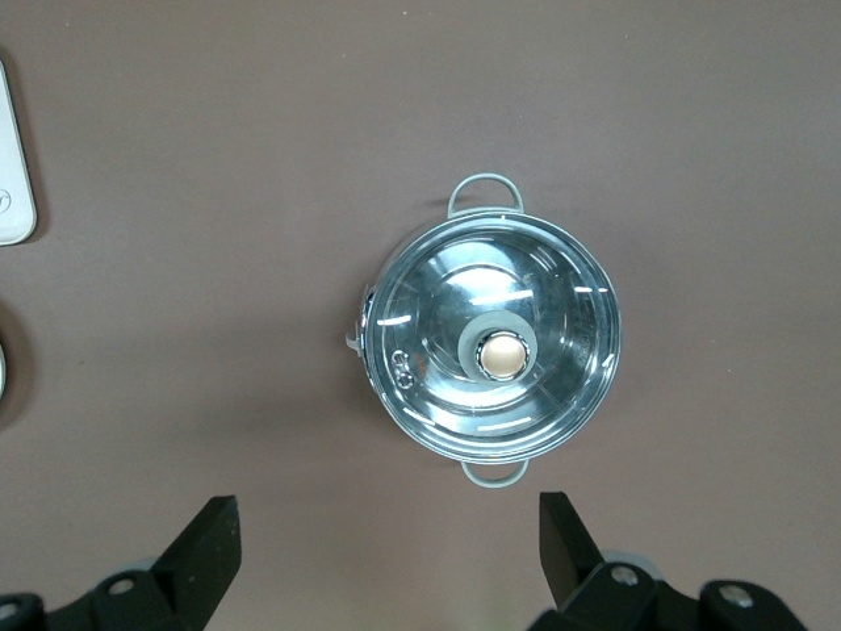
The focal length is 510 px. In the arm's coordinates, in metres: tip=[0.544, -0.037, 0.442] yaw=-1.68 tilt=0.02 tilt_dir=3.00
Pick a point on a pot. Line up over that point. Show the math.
Pot: pixel (486, 338)
Where the gripper would land: (410, 324)
Error right in the picture ≈ 0.067 m
Error up in the picture ≈ 0.004 m
Picture right, in the arm's axes = (cos(yaw), sin(yaw)) = (cos(-1.68), sin(-1.68)) = (-0.109, -0.994)
Picture up, in the arm's axes = (-sin(yaw), cos(yaw)) = (0.994, -0.109)
Move = error right · picture right + error up · picture up = 0.067 · (-0.109, -0.994) + 0.004 · (0.994, -0.109) = (-0.003, -0.067) m
Target = tip + move = (0.544, -0.037) + (-0.003, -0.067) = (0.541, -0.104) m
Length of the move = √((-0.003)² + (-0.067)²) = 0.067 m
Already lined up (within 0.02 m)? 0.067 ≥ 0.02, so no
